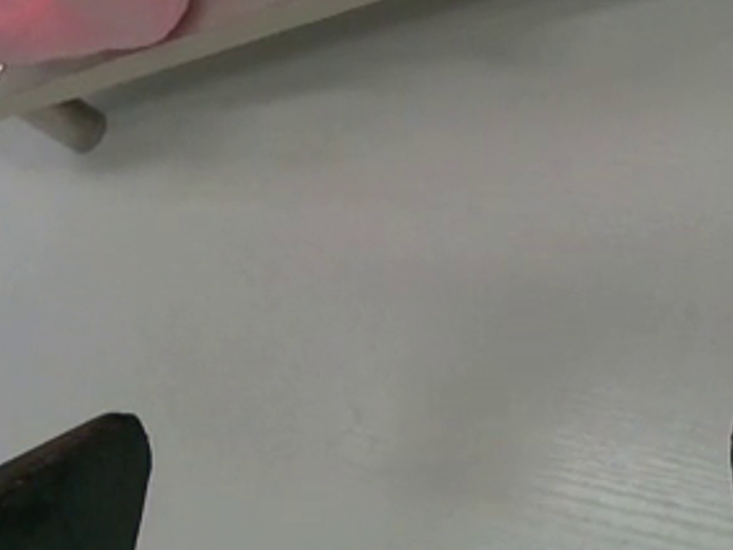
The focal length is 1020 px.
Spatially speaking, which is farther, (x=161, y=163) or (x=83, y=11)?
(x=161, y=163)

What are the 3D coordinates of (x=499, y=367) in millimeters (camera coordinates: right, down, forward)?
(49, 34, 372)

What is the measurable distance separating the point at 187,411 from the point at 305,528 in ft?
0.267

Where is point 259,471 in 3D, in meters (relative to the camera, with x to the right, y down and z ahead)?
(-0.042, 0.078, 0.410)

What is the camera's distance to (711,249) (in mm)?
347

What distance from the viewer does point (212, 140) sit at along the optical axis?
487mm

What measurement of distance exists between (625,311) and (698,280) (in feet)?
0.090

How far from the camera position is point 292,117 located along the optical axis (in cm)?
46.7

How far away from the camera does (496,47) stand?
423mm

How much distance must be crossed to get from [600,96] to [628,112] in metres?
0.015

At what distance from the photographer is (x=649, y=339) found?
34.7 centimetres

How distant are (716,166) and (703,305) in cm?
5.2

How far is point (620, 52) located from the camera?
39.2 centimetres

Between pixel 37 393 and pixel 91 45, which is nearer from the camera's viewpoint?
pixel 91 45

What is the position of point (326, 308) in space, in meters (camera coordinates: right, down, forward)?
(-0.016, 0.014, 0.421)

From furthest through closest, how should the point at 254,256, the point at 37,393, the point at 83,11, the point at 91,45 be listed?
the point at 37,393 → the point at 254,256 → the point at 91,45 → the point at 83,11

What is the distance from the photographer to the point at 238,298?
0.446 meters

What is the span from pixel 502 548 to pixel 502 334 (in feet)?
0.256

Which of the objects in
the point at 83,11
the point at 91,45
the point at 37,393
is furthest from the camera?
the point at 37,393

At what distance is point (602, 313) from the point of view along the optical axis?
0.359 m

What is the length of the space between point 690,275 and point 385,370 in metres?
0.122

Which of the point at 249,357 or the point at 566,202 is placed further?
the point at 249,357

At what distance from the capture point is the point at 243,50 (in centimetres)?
49.7
